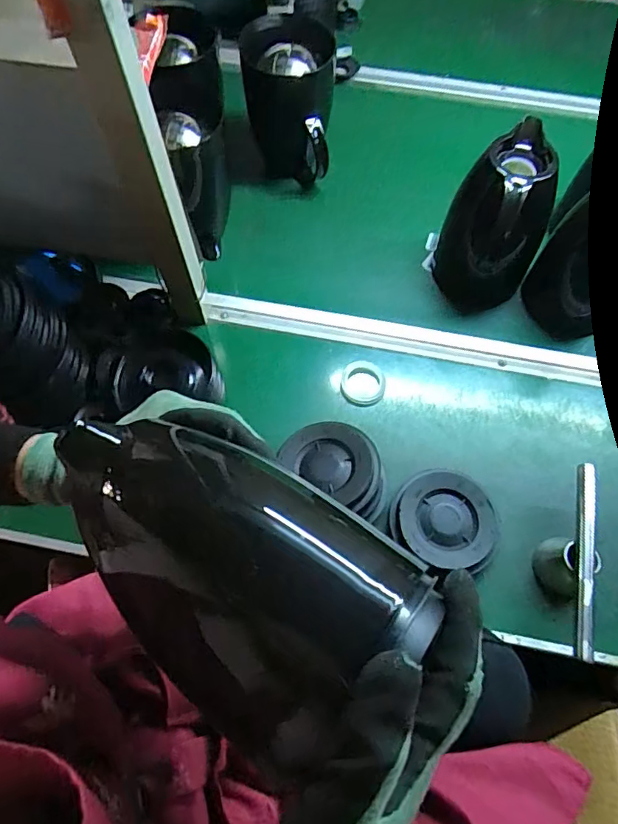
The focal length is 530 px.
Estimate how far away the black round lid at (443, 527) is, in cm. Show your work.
Edge pixels: (388, 523), (498, 523)
True size ≈ 12.2 cm
Size in pixels = 498 - 388 = 110 px
Distance = focal length · true size / size in pixels = 530 · 12.2 / 110 = 58.8 cm
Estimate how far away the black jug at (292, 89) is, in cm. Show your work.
Edge pixels: (304, 14), (304, 189)
True size ≈ 25.2 cm
Size in pixels = 189 - 14 = 175 px
Distance = focal length · true size / size in pixels = 530 · 25.2 / 175 = 76.3 cm
